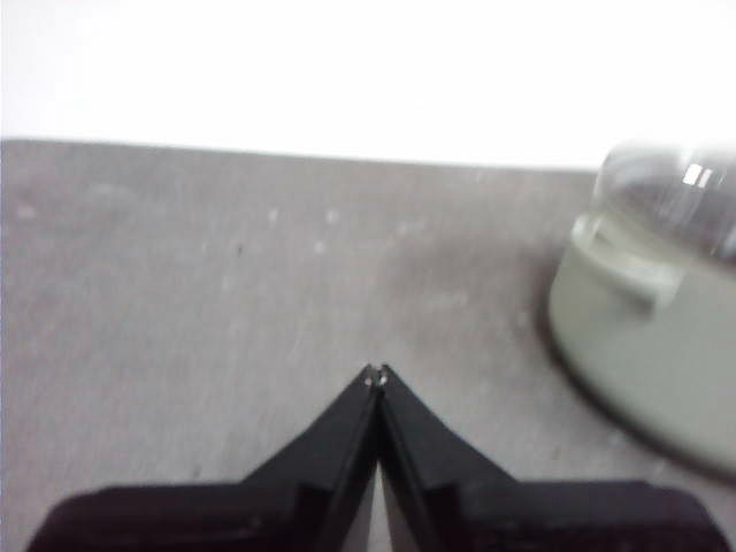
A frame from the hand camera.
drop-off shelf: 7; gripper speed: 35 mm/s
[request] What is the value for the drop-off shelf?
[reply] 7
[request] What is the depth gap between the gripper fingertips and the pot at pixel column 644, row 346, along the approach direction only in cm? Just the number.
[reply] 16.4
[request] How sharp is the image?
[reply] Blurry and soft
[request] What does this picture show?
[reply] A robot gripper's dark fingers point over a speckled grey surface, with a pale rounded pot with a see-through lid at the right edge.
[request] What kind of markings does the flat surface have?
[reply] Small light and dark specks
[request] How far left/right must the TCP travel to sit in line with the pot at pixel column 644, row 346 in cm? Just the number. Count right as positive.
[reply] 16.0
